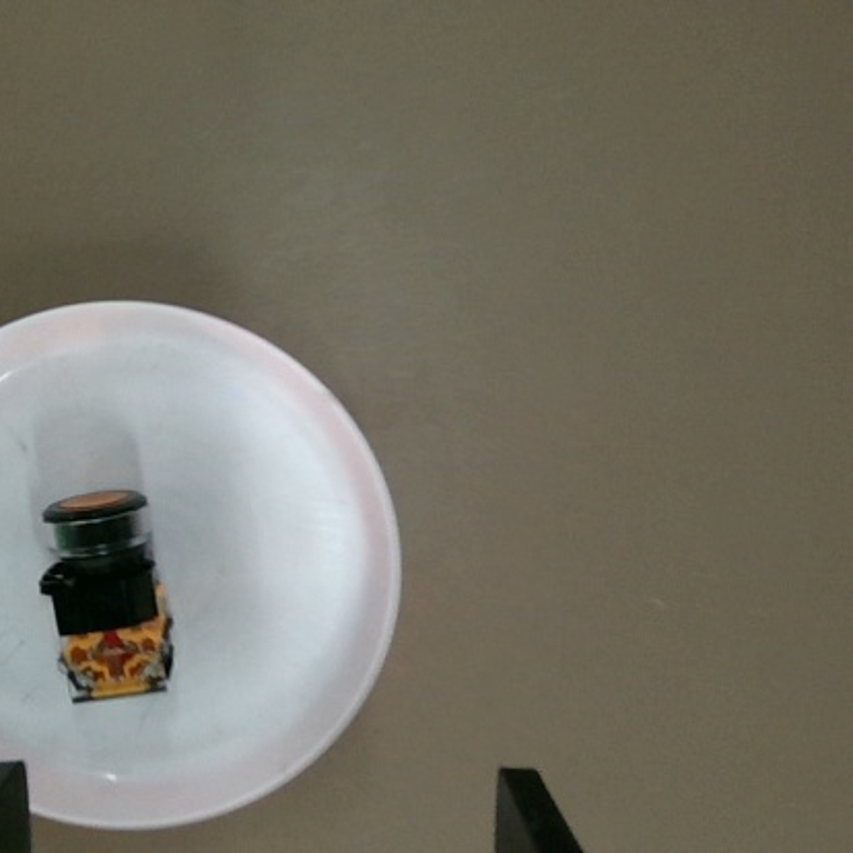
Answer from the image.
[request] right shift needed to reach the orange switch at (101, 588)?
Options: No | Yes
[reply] No
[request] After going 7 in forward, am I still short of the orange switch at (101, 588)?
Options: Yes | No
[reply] No
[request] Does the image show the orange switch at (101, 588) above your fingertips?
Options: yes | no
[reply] yes
